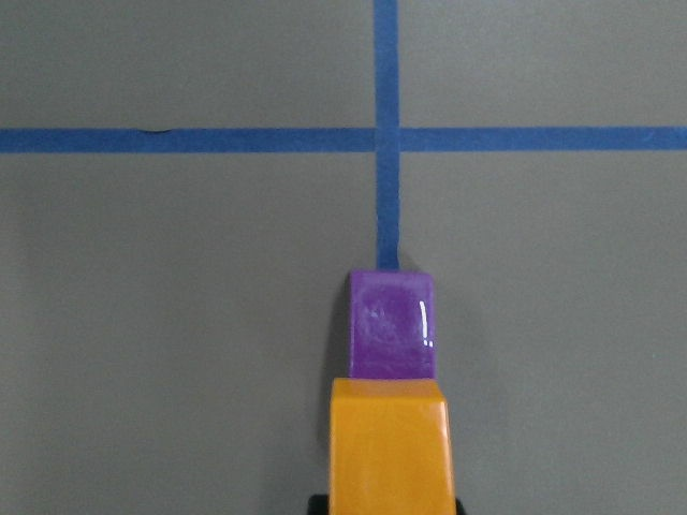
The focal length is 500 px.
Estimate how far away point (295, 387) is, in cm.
21.2
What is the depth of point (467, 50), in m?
0.207
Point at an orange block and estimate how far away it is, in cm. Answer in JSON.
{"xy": [389, 445], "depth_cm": 14.0}
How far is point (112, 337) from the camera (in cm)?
21.0
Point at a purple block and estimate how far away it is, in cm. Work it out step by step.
Pixel: (391, 324)
Edges: (350, 325), (434, 325)
Apparent size = 434 - 350 = 84 px
Actual size ≈ 3.3 cm
Depth = focal length × actual size / apparent size = 500 × 3.3 / 84 = 19.6 cm
